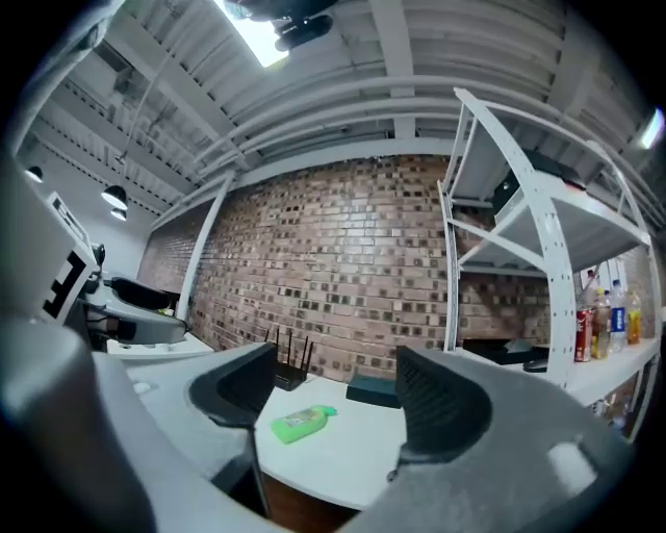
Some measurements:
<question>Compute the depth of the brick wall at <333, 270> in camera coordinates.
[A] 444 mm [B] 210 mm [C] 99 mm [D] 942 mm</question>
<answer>D</answer>
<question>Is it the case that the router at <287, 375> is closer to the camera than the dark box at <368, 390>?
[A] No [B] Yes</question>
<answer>A</answer>
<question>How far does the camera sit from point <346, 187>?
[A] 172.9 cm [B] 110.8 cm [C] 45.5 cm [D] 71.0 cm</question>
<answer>B</answer>
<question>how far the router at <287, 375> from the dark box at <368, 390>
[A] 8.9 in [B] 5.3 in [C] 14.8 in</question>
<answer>C</answer>
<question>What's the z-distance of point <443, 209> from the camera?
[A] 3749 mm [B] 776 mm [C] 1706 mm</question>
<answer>B</answer>
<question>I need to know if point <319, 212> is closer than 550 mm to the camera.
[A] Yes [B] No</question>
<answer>B</answer>
